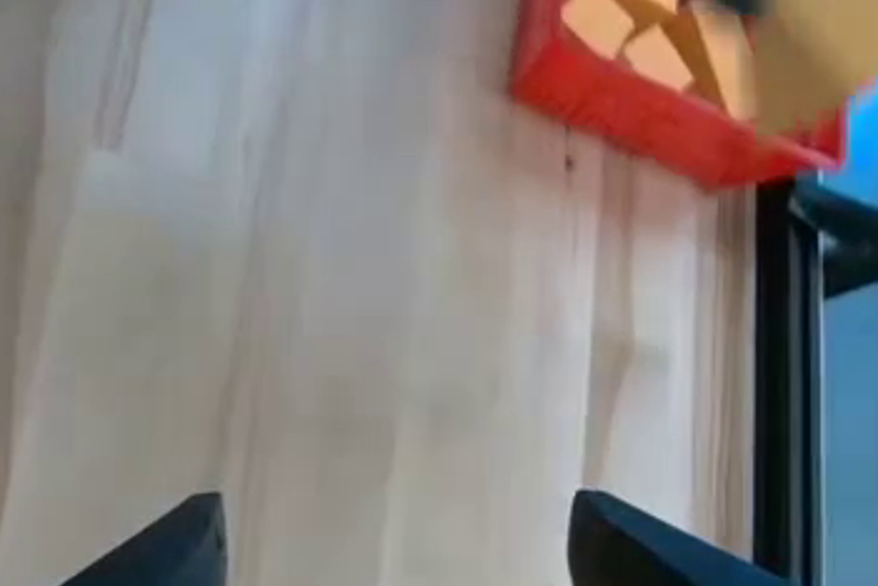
up/down in my cam frame to face the red tray at (x=631, y=61)

Up.

